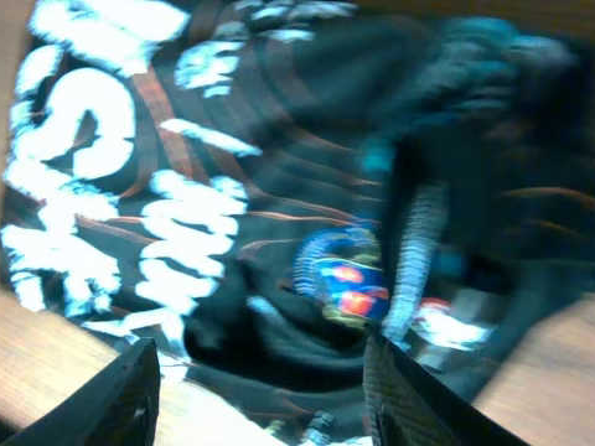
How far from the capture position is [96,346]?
0.737ft

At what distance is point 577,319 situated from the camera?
0.511 feet

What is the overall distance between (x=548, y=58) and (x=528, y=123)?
0.064 ft

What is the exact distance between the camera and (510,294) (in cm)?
14.8

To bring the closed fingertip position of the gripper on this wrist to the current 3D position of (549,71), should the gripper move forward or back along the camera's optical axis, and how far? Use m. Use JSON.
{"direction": "forward", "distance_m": 0.037}

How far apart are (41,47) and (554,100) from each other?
0.560ft

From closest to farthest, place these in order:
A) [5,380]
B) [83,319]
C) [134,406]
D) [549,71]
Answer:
1. [134,406]
2. [549,71]
3. [83,319]
4. [5,380]

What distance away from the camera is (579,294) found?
5.95 inches

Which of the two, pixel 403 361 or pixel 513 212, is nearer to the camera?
pixel 403 361

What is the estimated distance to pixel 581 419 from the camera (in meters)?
0.17

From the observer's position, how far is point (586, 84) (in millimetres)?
135

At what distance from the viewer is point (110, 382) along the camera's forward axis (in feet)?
0.22

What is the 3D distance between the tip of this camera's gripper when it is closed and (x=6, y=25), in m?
0.20

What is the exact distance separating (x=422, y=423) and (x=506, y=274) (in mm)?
98

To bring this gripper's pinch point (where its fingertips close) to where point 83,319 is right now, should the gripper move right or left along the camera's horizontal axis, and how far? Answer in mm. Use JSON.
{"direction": "left", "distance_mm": 90}

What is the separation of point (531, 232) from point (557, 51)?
58 mm

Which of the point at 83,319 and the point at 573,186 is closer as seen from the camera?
the point at 573,186

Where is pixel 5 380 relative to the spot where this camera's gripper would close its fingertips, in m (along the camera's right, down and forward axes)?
(-0.192, 0.075, 0.163)

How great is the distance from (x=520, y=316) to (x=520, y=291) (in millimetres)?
10

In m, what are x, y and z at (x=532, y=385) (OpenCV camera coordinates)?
(0.092, 0.064, 0.167)

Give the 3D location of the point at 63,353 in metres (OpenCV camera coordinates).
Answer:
(-0.144, 0.081, 0.234)

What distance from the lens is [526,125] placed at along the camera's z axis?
136 mm

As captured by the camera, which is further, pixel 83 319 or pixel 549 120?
pixel 83 319

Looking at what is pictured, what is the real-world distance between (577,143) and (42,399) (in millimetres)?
318

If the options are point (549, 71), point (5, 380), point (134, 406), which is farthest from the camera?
point (5, 380)

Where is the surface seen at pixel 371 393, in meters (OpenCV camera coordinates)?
(0.016, 0.038, 0.091)

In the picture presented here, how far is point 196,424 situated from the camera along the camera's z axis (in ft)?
0.72
